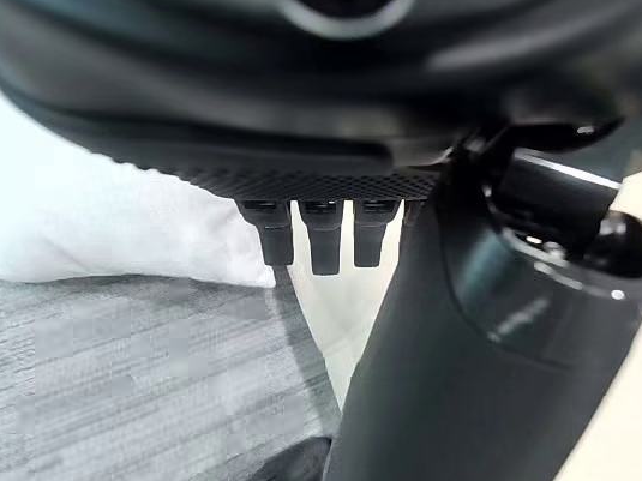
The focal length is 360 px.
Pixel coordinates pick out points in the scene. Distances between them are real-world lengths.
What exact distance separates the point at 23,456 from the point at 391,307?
2.270 ft

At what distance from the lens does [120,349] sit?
0.578 metres

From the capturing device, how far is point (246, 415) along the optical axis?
1.871ft

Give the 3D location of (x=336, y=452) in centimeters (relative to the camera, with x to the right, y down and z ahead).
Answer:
(0.4, 5.7, 9.9)

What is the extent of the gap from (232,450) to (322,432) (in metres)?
0.134

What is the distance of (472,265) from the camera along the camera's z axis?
0.206 ft

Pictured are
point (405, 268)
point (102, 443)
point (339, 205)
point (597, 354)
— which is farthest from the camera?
point (102, 443)

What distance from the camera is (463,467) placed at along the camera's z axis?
2.81 inches

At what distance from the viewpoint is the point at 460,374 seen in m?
0.067

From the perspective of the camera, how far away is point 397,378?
0.079 m

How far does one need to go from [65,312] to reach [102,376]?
0.361 ft

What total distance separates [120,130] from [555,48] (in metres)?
0.068

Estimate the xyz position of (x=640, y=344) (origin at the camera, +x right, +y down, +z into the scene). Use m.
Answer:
(0.192, 0.063, 0.201)

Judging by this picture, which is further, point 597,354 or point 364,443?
point 364,443

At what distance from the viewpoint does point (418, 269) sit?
0.243 feet

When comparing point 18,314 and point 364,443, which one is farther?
point 18,314

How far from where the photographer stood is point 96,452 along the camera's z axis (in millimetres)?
550

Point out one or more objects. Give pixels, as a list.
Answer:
- white cushion (78, 192)
